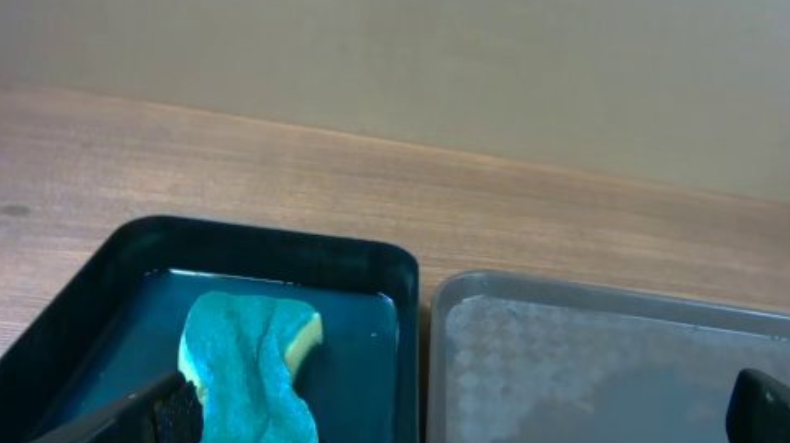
Which direction and how far sideways to align the fingertips with the dark tray at <96, 348> in inches? Format: JSON Positive means left.
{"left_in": 7.8}

Give the along-axis distance from the fingertip plane to the dark tray at <96, 348>. Use inches. Format: JSON
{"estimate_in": 6.0}

